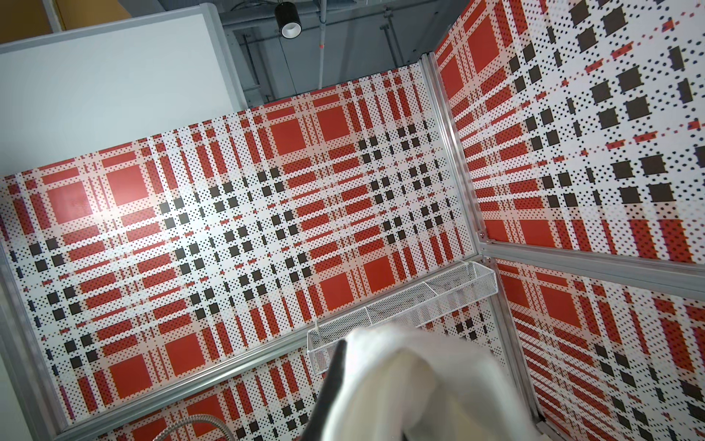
[request] How far is the point at column 570, row 334 from where the picture was taken?
[reply] 50.8 centimetres.
[request] Depth estimate for the point at column 72, row 328, please.
[reply] 51.8 centimetres.
[request] From the viewpoint of this shot, is the point at column 322, row 408 under 4 centimetres away?
[reply] No.
